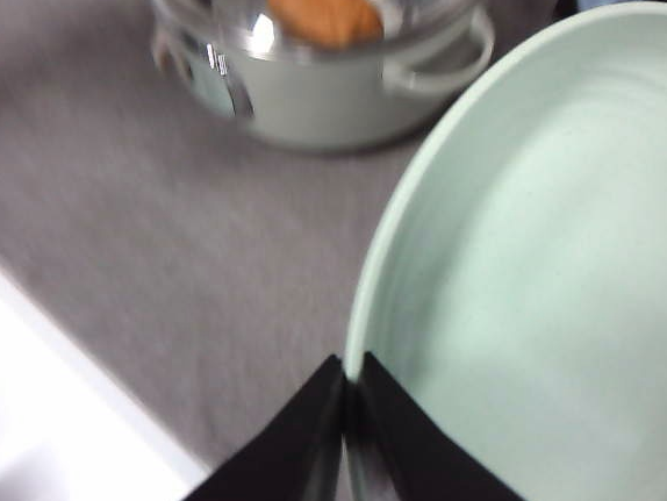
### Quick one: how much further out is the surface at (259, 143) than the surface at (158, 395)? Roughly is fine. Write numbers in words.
six centimetres

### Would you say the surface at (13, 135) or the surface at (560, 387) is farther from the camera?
the surface at (13, 135)

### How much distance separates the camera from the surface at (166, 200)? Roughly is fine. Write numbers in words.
forty-three centimetres

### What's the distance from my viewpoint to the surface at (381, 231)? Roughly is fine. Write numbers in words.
twelve centimetres

